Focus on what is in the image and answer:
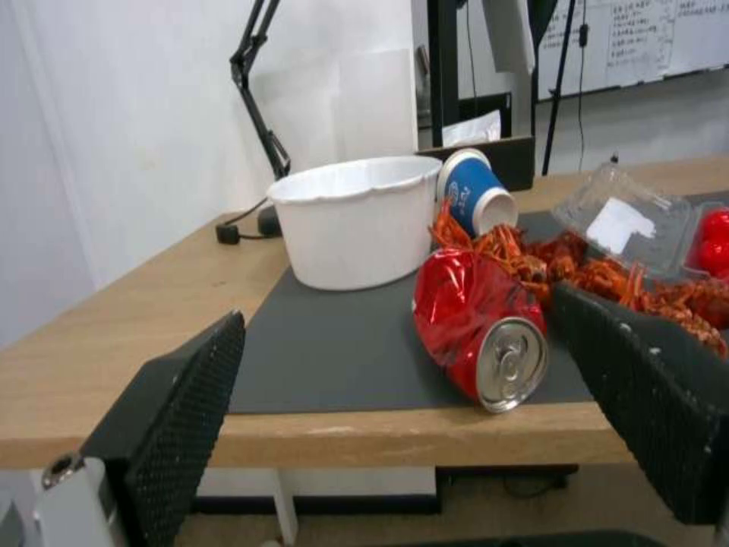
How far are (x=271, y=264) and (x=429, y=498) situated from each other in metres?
0.818

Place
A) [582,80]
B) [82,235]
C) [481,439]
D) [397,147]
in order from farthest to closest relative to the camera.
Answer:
1. [582,80]
2. [82,235]
3. [397,147]
4. [481,439]

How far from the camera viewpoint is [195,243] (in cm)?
72.6

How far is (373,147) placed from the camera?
0.796 m

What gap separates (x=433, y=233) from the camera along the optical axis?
42.5 centimetres

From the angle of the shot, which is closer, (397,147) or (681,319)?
(681,319)

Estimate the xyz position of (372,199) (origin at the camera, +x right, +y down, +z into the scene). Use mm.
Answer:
(9, -60, 386)

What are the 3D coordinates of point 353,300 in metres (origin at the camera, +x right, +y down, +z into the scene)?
(-0.012, 0.020, 0.413)

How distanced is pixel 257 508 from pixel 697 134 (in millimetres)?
3083

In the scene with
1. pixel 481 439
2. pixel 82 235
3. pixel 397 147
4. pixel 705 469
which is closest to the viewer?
pixel 705 469

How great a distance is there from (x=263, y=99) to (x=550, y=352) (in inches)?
29.57

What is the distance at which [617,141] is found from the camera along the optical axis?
249.9 centimetres

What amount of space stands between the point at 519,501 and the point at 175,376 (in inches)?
50.16

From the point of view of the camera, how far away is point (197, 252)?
0.673m

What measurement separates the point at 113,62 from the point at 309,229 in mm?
770

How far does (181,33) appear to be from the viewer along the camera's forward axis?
0.824m

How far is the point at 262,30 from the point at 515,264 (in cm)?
55.3

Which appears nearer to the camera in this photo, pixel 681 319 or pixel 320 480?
pixel 681 319

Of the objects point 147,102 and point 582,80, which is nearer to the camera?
point 147,102

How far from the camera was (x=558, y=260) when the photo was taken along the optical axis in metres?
0.355

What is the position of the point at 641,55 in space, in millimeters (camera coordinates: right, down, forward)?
(1665, -993, 2203)

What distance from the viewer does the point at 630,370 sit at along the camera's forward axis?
0.275ft

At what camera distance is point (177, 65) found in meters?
0.843
